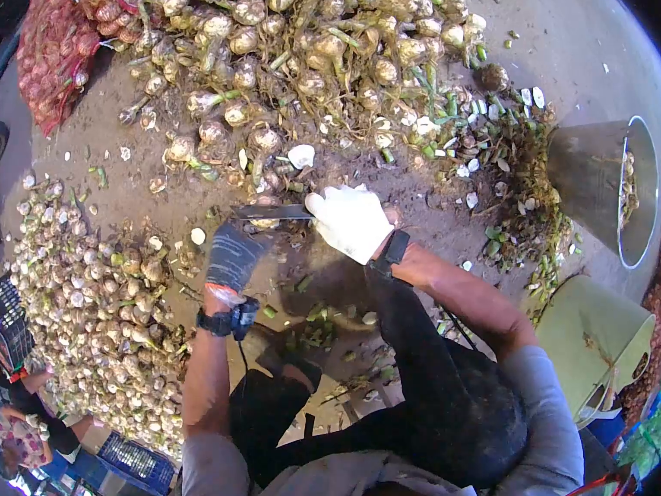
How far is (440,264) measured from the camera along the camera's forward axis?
0.348 meters

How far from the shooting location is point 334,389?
0.731 meters

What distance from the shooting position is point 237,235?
35.7 centimetres

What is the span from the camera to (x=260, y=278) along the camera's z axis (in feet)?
1.966

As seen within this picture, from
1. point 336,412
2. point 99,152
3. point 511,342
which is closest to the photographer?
point 511,342

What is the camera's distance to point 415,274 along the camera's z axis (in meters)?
0.340

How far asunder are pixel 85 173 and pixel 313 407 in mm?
991

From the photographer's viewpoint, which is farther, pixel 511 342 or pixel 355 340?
pixel 355 340

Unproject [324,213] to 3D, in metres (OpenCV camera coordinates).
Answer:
(-0.007, -0.043, 0.337)

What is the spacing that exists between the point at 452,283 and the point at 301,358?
1.533 ft

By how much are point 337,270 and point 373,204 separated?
257 mm

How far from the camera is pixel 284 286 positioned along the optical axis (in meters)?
0.593

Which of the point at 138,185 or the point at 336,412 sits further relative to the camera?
the point at 336,412

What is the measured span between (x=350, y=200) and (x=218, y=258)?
0.195m

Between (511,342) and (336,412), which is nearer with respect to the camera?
(511,342)

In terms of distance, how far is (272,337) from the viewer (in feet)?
2.035

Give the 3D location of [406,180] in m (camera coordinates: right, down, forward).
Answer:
(0.159, -0.140, 0.524)

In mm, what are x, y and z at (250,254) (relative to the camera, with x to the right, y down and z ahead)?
(-110, 8, 354)

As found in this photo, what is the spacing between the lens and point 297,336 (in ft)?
2.106

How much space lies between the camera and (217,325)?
0.333 metres

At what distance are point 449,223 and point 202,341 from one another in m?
0.534

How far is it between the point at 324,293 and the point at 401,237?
0.305m

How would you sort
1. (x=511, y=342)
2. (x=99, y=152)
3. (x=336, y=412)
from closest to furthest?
1. (x=511, y=342)
2. (x=99, y=152)
3. (x=336, y=412)
